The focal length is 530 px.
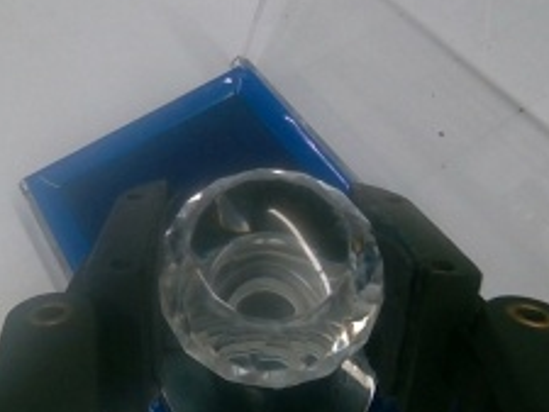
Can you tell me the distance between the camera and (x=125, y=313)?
72 mm

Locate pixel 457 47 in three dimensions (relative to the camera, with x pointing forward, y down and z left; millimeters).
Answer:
(210, -60, -68)

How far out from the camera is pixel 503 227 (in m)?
0.172

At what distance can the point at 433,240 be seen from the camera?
8.4 cm

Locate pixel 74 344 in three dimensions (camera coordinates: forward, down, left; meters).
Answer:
(0.063, 0.017, 0.025)

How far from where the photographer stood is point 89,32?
21.2 cm

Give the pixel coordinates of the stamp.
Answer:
[269,288]

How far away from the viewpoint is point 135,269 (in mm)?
75

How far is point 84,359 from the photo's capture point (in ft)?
0.199

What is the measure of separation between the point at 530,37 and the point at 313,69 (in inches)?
3.29

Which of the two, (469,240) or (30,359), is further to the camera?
(469,240)

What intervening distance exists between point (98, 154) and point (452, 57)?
13.5 centimetres

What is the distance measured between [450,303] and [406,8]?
0.173 metres

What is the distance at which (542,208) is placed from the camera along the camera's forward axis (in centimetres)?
17.6

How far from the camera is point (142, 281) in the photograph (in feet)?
0.246

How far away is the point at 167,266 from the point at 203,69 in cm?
13.7

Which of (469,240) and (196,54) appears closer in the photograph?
(469,240)

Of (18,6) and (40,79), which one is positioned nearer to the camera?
(40,79)
